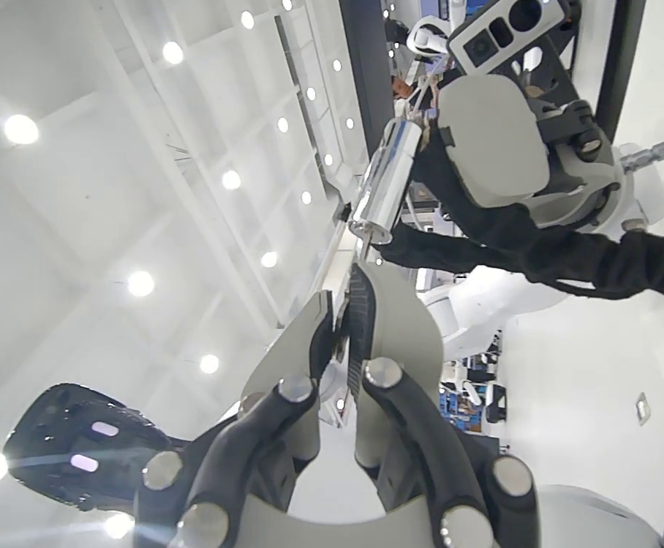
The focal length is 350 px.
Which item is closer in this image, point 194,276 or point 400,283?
point 400,283

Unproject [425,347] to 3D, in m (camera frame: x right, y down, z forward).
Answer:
(0.026, 0.021, 0.098)

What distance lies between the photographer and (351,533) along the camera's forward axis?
5.4 centimetres

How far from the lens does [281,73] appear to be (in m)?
4.600

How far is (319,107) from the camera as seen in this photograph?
5.349 metres

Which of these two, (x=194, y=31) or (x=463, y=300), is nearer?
(x=463, y=300)

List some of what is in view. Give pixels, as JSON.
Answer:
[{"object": "key", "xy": [367, 246]}]

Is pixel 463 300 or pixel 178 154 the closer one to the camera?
pixel 463 300

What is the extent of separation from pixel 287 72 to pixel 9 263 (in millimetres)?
3942

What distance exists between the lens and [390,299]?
0.107 metres

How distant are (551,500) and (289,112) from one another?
5.086m

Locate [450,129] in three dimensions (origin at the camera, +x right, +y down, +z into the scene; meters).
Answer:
(0.047, -0.059, 0.139)

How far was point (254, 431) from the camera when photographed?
77mm

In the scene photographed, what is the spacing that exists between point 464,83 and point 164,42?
3854 mm

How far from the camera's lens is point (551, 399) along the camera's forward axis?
9.738 feet

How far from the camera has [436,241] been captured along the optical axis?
7.91 inches

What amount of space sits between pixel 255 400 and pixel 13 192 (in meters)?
2.867

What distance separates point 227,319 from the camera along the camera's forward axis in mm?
3790
